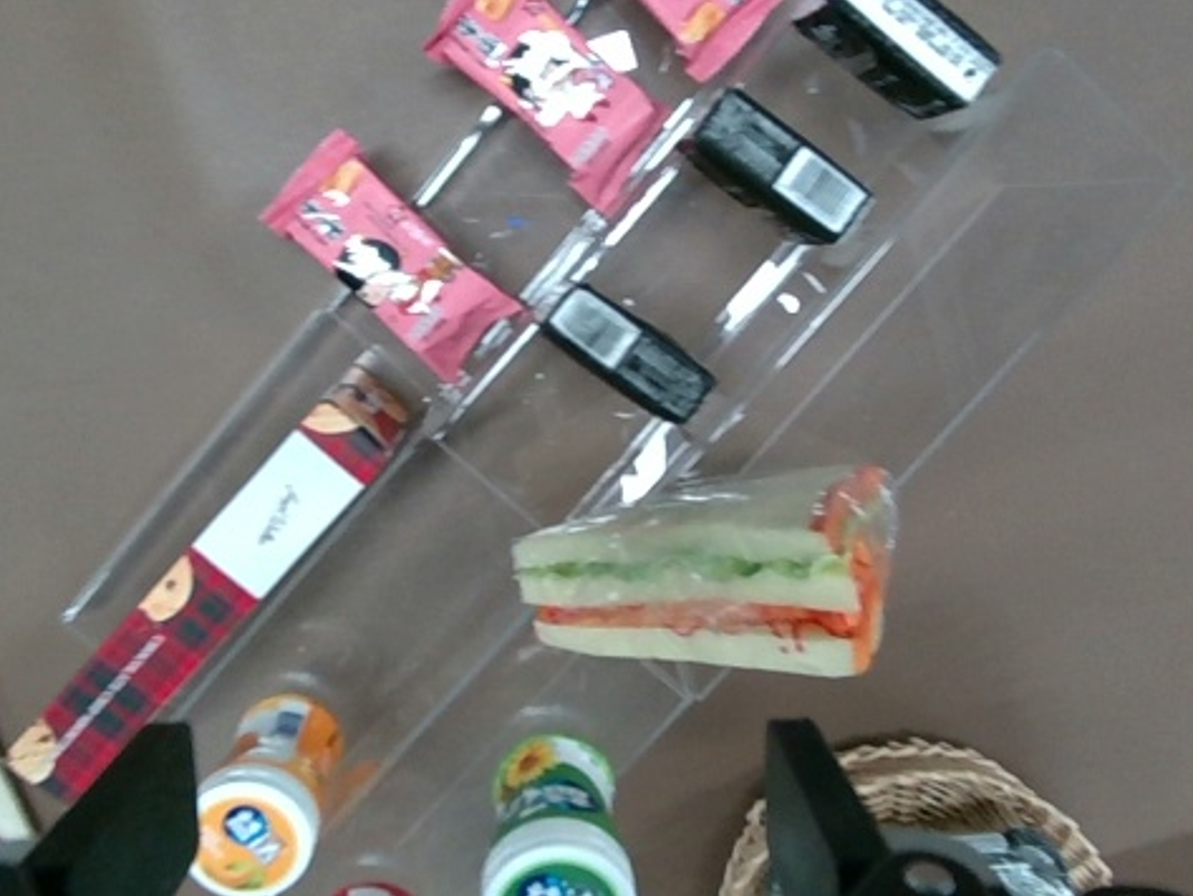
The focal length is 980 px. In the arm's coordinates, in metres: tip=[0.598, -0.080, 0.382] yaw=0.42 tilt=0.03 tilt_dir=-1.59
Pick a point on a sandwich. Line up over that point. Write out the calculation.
Sandwich: at (715, 579)
Where the gripper would land: (546, 382)
Gap right in the picture ≈ 0.060 m
Gap up in the picture ≈ -0.035 m
Picture right, in the arm's axes = (cos(yaw), sin(yaw)) = (cos(0.42), sin(0.42)) = (0.913, 0.408)
Picture up, in the arm's axes = (-sin(yaw), cos(yaw)) = (-0.408, 0.913)
Move = gap right × picture right + gap up × picture up = 0.060 × (0.913, 0.408) + (-0.035) × (-0.408, 0.913) = (0.069, -0.007) m
Goal = tip + move = (0.598, -0.080) + (0.069, -0.007) = (0.667, -0.087) m
Distance to move = √(0.069² + (-0.007)²) = 0.069 m
Lined up before the move (within 0.02 m)? 0.069 ≥ 0.02, so no
